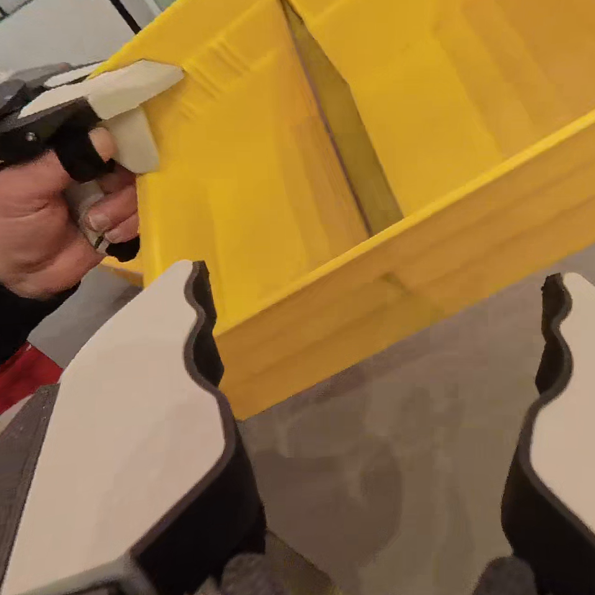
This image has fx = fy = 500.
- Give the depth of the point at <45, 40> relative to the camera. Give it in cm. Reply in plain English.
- The point at <45, 40> is at a depth of 476.7 centimetres.
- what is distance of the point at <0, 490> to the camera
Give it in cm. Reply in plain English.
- Relative to the camera, the point at <0, 490> sits at a depth of 7.5 centimetres.
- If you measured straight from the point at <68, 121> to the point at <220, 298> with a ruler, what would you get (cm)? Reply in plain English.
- As the crow flies, the point at <68, 121> to the point at <220, 298> is 13.1 centimetres.
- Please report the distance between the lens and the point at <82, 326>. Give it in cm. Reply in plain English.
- As far as I can tell, the point at <82, 326> is 62.3 centimetres from the camera.
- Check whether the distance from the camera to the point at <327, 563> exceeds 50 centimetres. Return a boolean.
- false
